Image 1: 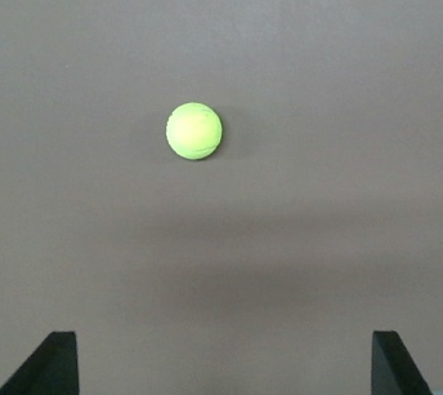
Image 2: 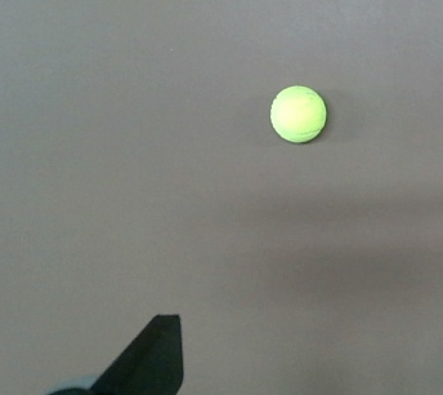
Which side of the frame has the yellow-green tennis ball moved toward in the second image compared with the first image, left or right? Right.
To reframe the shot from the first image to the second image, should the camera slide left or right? Left.
